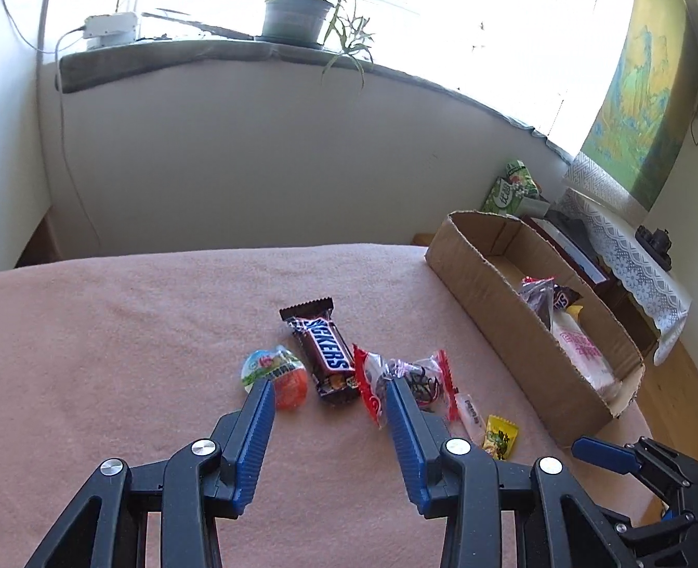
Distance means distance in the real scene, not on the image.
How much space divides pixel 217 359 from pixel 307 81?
0.556m

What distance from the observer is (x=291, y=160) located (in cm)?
63.9

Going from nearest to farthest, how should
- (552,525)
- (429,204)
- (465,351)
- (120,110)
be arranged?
(552,525) < (465,351) < (120,110) < (429,204)

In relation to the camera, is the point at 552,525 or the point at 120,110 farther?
the point at 120,110

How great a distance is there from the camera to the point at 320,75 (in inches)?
20.89

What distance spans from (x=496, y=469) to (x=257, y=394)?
0.260ft

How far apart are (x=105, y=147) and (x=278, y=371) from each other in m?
0.586

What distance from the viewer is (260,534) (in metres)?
0.126

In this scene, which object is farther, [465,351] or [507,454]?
[465,351]

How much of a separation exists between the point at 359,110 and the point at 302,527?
0.695 metres

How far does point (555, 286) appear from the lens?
28.3 cm

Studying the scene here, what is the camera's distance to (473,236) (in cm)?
37.1

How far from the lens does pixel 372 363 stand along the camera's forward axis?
0.198 m

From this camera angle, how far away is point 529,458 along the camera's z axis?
0.195 meters

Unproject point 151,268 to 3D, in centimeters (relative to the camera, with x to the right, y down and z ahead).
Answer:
(-17.2, -1.6, 24.2)

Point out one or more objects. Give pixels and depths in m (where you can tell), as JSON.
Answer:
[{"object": "red box", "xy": [592, 266], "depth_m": 0.807}, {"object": "green bag", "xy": [514, 193], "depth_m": 0.834}, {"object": "potted plant", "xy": [295, 11]}, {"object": "table", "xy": [77, 349], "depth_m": 0.165}, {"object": "round orange-and-green sweet", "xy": [278, 377]}]

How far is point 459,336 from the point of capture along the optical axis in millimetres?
280

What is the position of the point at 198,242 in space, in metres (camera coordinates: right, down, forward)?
(-0.345, -0.101, 0.678)
